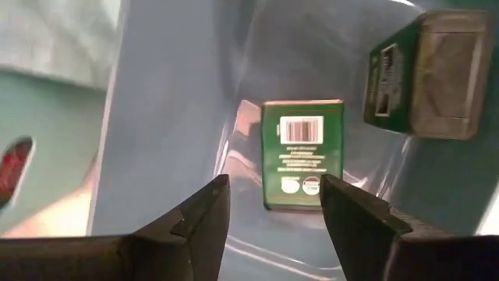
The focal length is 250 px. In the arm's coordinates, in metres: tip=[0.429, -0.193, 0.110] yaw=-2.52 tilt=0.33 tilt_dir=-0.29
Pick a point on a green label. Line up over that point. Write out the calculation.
Green label: pixel (302, 128)
Where the gripper would land: (288, 156)
Gap right in the picture ≈ 0.010 m
Gap up in the picture ≈ 0.020 m
Picture right, in the arm's axes = (cos(yaw), sin(yaw)) = (cos(-2.52), sin(-2.52)) = (-0.813, -0.582)
Picture up, in the arm's axes = (-sin(yaw), cos(yaw)) = (0.582, -0.813)
Move = gap right · picture right + gap up · picture up = 0.010 · (-0.813, -0.582) + 0.020 · (0.582, -0.813) = (0.004, -0.022) m
Goal = tip + move = (0.429, -0.193) + (0.004, -0.022) = (0.433, -0.215) m
Distance to move = √(0.004² + (-0.022)²) = 0.022 m
Lined up before the move (within 0.02 m)? 0.022 ≥ 0.02, so no
